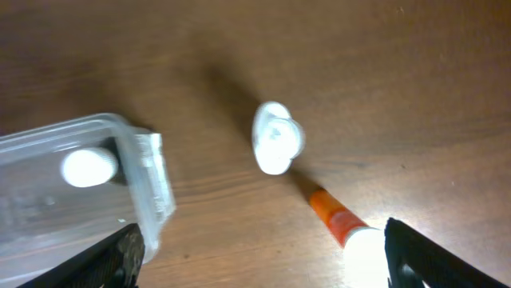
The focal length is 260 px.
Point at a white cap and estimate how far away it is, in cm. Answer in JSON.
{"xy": [89, 166], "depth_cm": 20.2}
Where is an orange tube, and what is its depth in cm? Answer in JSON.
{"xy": [339, 219], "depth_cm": 22.4}
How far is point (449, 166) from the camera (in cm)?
31.7
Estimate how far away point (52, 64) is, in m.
0.310
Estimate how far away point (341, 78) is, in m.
0.311
